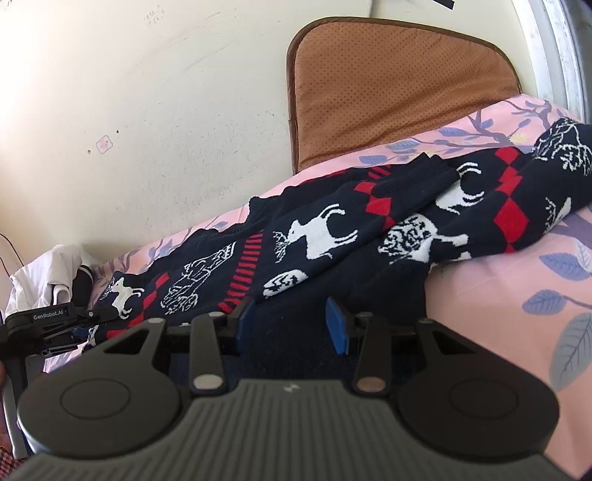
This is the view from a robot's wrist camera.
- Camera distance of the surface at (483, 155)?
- It's about 18cm away.
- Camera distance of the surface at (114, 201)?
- It's about 40cm away.
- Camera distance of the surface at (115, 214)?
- It's about 42cm away.
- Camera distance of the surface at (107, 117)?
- It's about 32cm away.
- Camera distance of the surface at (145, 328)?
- It's about 8cm away.
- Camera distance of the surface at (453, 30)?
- It's about 24cm away.
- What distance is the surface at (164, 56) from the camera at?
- The camera is 28cm from the surface at (164, 56).
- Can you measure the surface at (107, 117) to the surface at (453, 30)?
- I'd say 51cm.
